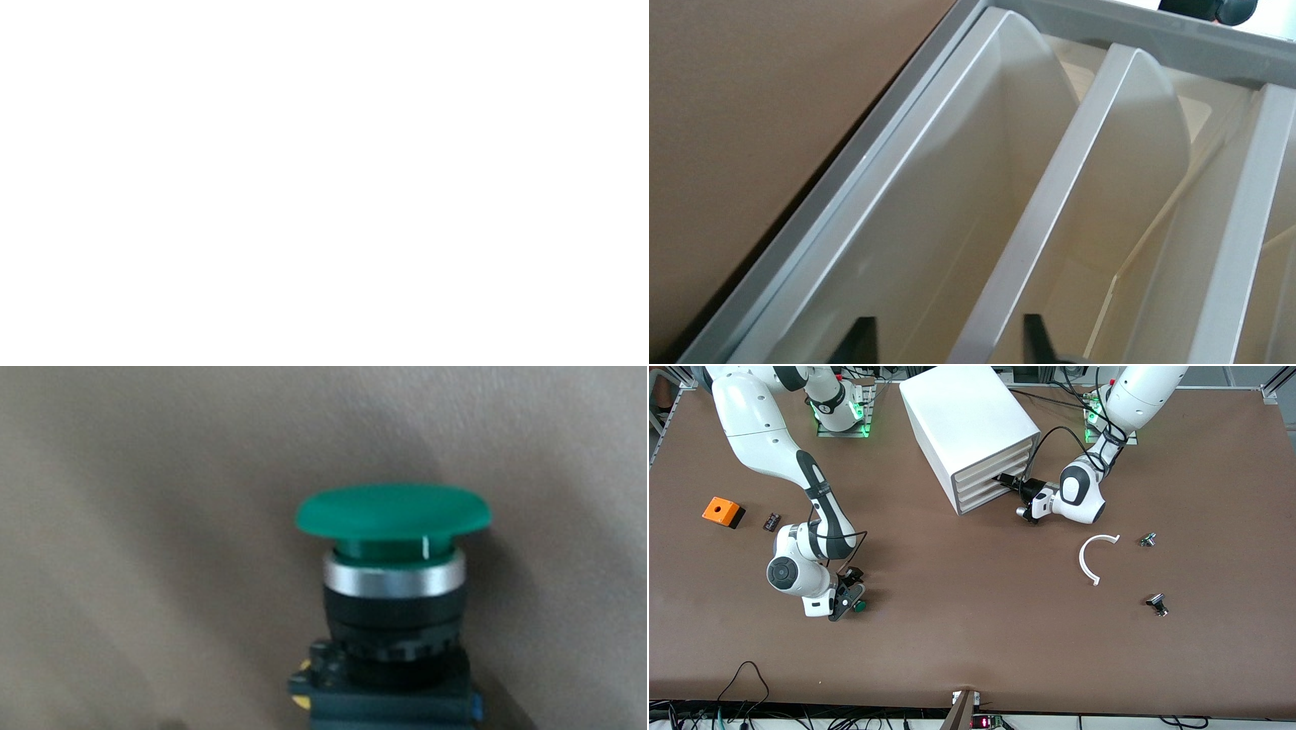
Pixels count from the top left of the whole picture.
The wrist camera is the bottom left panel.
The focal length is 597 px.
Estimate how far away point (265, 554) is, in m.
0.143
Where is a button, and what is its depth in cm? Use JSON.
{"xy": [392, 512], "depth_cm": 11.0}
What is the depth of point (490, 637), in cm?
14.1
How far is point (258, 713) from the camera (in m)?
0.150
